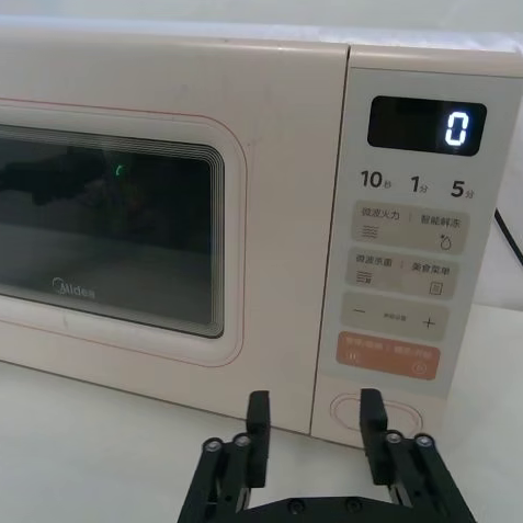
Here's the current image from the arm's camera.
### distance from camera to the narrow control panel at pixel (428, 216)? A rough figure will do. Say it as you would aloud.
Twenty-two centimetres

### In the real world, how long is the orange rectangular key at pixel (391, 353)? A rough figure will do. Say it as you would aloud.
Six centimetres

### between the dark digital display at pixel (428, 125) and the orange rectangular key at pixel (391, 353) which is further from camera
The orange rectangular key

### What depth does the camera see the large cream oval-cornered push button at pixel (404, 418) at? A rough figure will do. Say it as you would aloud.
Twenty-seven centimetres

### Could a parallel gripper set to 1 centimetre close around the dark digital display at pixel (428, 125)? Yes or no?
No

